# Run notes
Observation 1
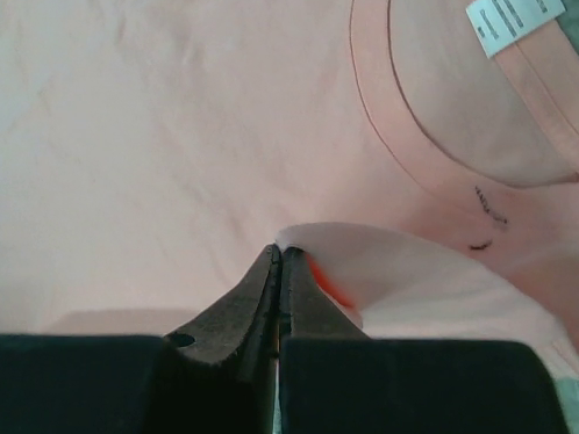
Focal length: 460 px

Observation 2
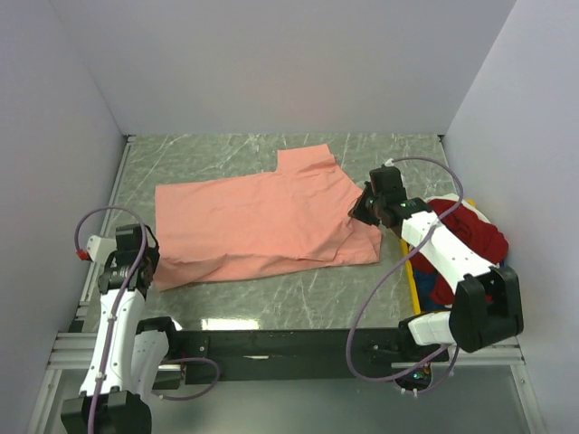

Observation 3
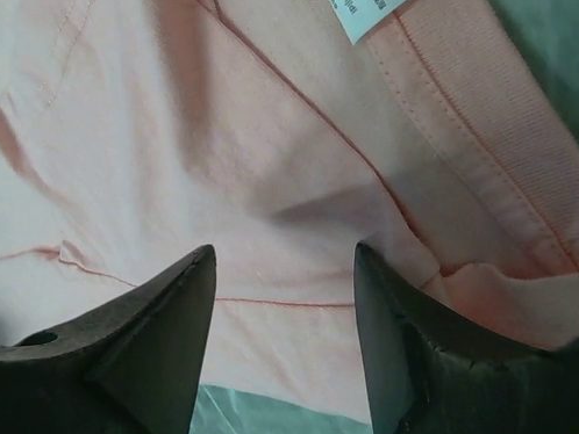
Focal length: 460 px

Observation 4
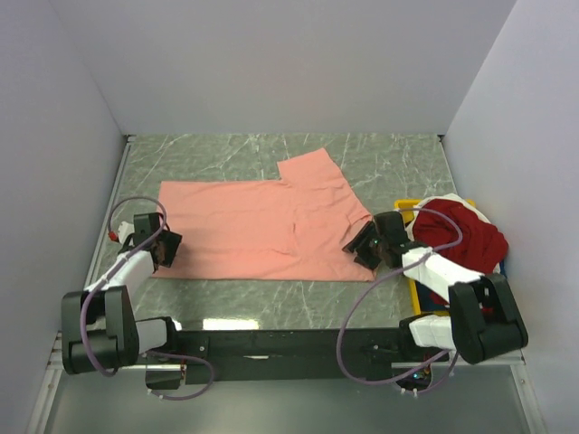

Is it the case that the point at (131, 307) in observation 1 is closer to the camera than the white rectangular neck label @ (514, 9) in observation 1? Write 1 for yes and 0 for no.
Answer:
0
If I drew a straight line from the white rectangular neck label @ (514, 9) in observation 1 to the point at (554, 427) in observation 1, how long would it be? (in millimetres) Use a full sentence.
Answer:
The vector from the white rectangular neck label @ (514, 9) in observation 1 to the point at (554, 427) in observation 1 has a length of 215 mm.
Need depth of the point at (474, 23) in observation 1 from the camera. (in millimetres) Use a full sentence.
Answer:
Relative to the camera, the point at (474, 23) in observation 1 sits at a depth of 207 mm.
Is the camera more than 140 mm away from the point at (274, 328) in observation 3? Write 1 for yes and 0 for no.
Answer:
1
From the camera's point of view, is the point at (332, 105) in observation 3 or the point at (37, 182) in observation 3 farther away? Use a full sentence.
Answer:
From the camera's viewpoint, the farther of the point at (37, 182) in observation 3 and the point at (332, 105) in observation 3 is the point at (37, 182) in observation 3.
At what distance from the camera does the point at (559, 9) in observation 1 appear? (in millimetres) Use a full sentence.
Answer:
In camera coordinates, the point at (559, 9) in observation 1 has a depth of 190 mm.
